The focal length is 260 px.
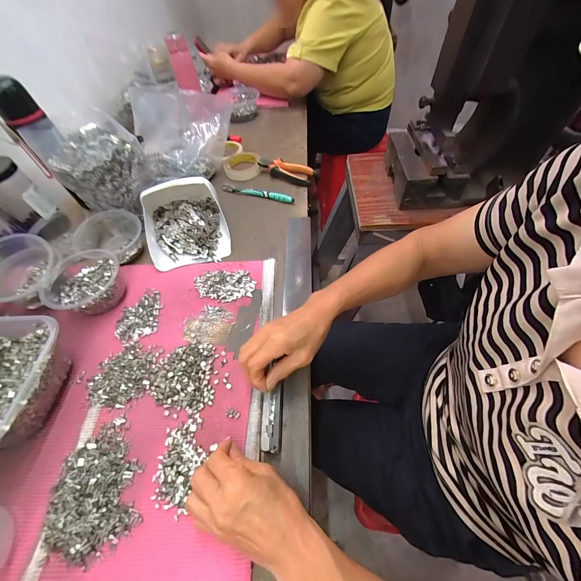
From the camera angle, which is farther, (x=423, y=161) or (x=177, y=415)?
(x=423, y=161)

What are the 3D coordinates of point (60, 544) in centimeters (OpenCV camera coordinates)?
(-24.4, 26.9, 29.3)

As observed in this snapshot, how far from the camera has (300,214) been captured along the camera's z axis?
1.878 feet

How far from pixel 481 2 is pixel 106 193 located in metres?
0.688

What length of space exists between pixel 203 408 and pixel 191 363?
65mm

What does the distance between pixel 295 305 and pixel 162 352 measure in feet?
0.715

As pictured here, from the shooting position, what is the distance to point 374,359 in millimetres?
516

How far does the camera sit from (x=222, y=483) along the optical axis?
255 mm

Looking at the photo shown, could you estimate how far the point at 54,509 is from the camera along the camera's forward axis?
30.9 cm

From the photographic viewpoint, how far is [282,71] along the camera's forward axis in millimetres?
787

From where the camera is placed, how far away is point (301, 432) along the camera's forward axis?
34.7cm

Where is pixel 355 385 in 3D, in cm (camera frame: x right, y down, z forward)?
(13.3, 19.2, 54.5)

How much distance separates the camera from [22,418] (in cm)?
33.1

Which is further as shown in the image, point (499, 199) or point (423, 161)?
point (423, 161)

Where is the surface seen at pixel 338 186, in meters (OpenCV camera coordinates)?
(0.230, -0.501, 1.235)

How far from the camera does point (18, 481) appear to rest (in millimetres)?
335

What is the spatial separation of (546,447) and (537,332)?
0.088m

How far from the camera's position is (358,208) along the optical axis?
619 millimetres

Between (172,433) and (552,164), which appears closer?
(552,164)

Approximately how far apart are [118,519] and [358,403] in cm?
43.8

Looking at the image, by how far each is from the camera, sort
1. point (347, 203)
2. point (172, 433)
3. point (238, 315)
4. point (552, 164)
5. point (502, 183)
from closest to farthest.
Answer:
point (552, 164), point (172, 433), point (238, 315), point (502, 183), point (347, 203)

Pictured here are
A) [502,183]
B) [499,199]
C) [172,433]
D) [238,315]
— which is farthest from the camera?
[502,183]

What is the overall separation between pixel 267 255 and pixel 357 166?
16.14 inches
